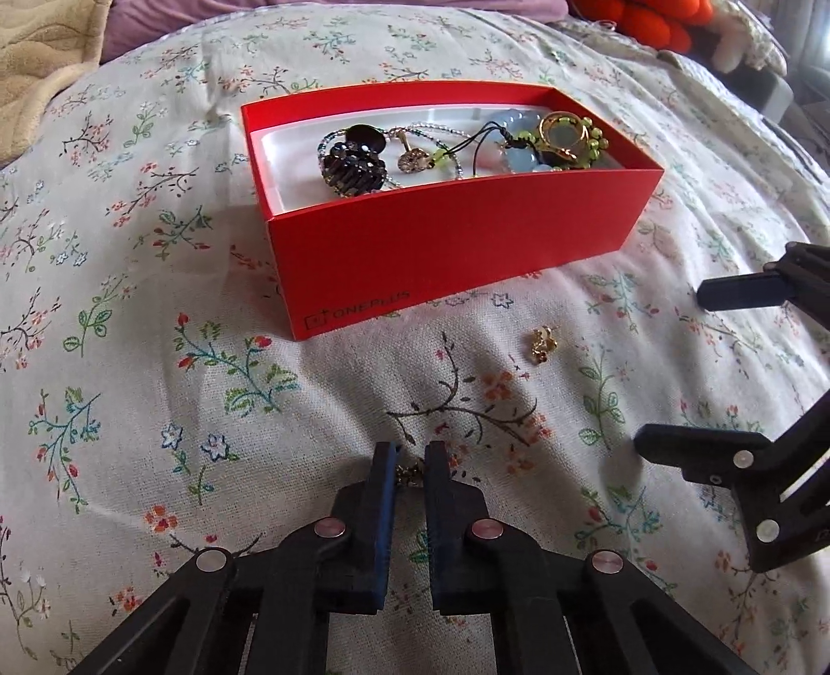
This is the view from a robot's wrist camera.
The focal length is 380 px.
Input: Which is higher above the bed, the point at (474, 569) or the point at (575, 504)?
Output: The point at (474, 569).
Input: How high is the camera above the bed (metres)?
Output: 0.117 metres.
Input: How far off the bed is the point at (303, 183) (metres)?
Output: 0.032 metres.
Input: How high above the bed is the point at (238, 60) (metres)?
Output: 0.025 metres.
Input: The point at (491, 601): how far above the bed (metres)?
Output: 0.039 metres.
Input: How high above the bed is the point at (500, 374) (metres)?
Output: 0.000 metres.
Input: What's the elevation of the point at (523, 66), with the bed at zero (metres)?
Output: 0.019 metres.
